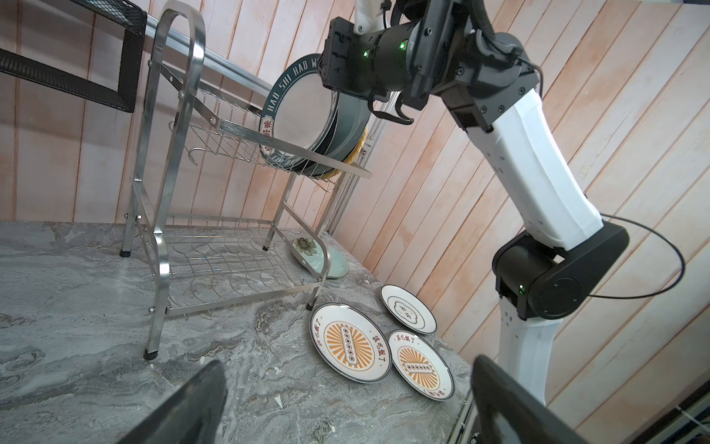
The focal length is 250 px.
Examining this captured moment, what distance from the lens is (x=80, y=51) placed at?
1.363 feet

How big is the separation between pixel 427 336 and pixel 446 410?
0.721 ft

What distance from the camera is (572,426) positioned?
64.5 cm

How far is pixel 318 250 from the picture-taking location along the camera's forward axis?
85.8cm

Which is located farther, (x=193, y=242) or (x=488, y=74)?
(x=193, y=242)

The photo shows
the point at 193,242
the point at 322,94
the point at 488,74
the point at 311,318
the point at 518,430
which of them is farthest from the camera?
the point at 193,242

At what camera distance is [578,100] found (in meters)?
0.657

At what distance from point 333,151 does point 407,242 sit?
57.2 cm

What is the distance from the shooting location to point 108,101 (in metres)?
0.364

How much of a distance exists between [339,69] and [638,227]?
2.534ft

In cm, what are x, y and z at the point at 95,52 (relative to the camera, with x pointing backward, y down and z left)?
(-42.6, -28.3, 43.2)

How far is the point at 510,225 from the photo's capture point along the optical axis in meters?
0.739

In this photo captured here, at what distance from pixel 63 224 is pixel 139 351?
32.3 centimetres

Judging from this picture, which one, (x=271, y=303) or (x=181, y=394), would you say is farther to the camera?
(x=271, y=303)

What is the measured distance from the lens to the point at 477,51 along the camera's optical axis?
0.222 metres

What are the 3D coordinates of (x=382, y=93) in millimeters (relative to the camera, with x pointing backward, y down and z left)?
(-290, -147, -40)

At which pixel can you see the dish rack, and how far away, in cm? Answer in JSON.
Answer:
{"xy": [269, 143], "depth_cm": 30.7}

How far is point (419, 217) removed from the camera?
0.900m
